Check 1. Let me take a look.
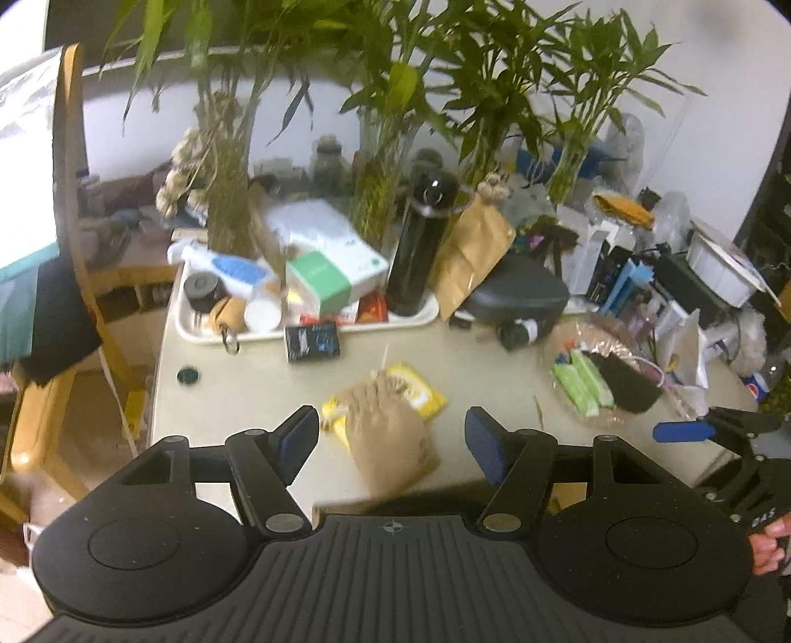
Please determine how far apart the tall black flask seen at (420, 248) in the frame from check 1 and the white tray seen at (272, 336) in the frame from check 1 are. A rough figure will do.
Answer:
Around 251 mm, point to point.
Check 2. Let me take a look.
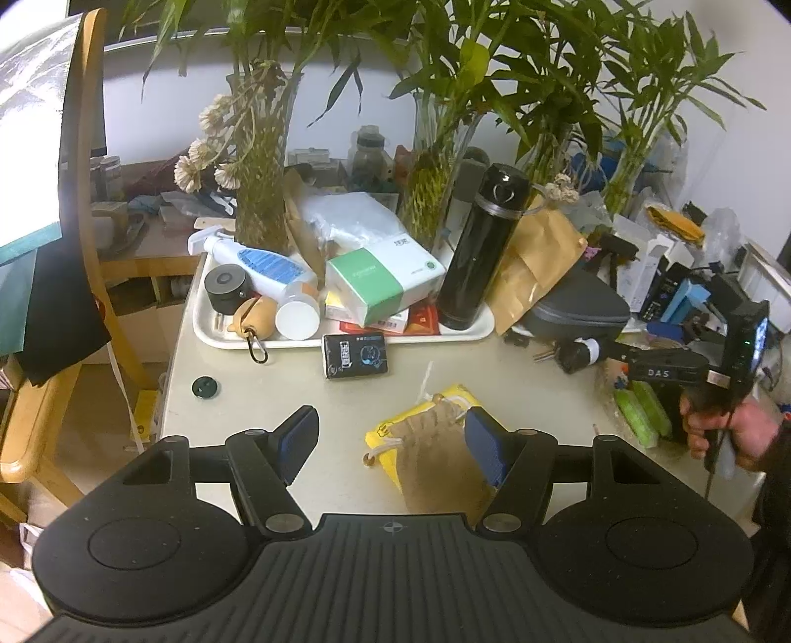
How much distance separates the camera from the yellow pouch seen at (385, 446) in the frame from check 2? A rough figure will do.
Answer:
Roughly 336 mm from the viewpoint.
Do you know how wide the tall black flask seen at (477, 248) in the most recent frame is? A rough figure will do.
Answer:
I'd put it at 62 mm.
